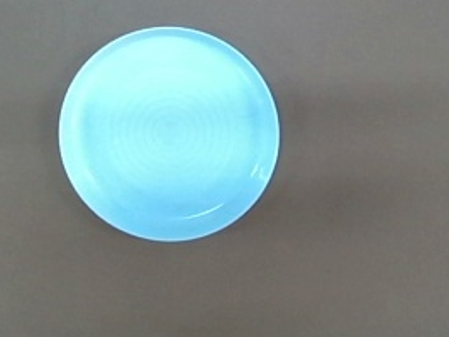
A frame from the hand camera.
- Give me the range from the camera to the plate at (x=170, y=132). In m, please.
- Roughly 0.567 m from the viewpoint.
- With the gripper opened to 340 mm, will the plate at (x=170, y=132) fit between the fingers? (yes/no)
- Yes.
